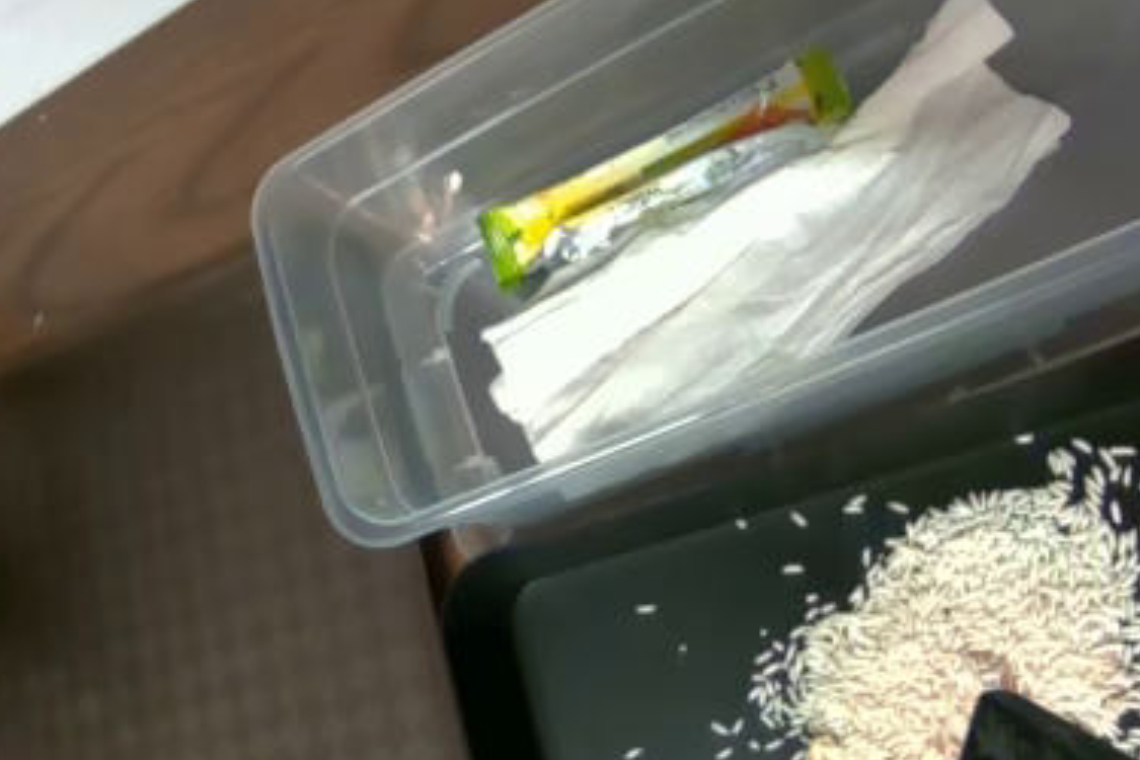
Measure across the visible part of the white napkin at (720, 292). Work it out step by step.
Actual size ≈ 19.4 cm
Edges: (526, 433), (1007, 86)
Size in the image = sqrt((1007 - 526)^2 + (433 - 86)^2) = 593 px
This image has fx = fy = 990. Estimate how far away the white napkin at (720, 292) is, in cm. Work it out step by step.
Depth = focal length * actual size / size in the image = 990 * 19.4 / 593 = 32.4 cm
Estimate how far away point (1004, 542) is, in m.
0.305
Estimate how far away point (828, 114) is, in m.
0.325
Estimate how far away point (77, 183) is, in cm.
50.7
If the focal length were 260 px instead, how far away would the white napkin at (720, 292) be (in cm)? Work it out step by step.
Depth = focal length * actual size / size in the image = 260 * 19.4 / 593 = 8.5 cm
